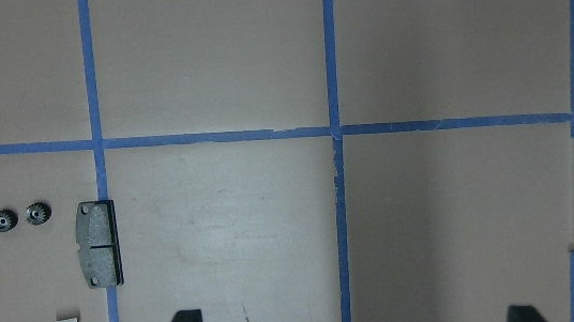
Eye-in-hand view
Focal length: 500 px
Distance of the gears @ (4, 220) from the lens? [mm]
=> 499 mm.
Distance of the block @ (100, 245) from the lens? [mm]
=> 498 mm.
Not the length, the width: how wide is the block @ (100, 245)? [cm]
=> 4.1 cm.
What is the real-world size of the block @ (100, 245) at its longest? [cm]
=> 9.0 cm.
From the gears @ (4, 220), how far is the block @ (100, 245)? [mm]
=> 100 mm.
